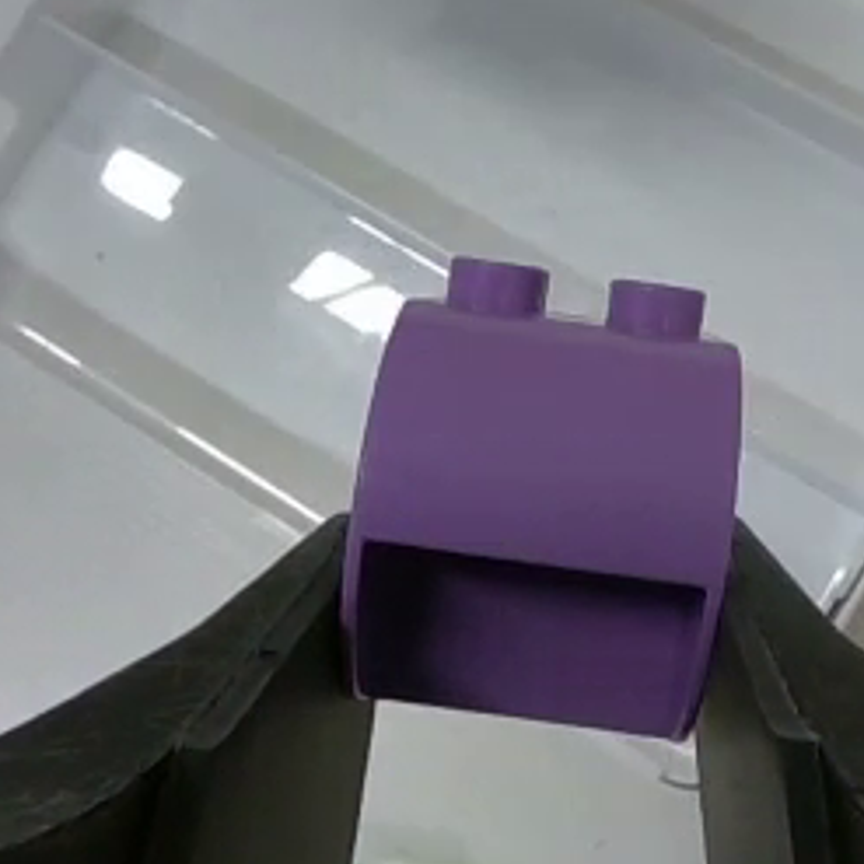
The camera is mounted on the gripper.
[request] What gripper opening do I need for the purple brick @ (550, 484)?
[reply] Around 0.031 meters, I'd say.
